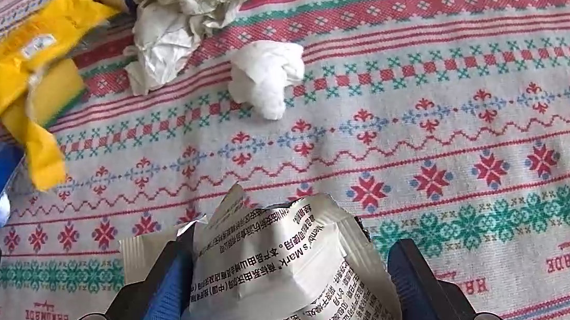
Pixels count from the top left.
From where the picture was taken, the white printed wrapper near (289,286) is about 81 millimeters away.
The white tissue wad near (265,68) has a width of 34 millimeters.
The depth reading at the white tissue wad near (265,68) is 174 millimeters.
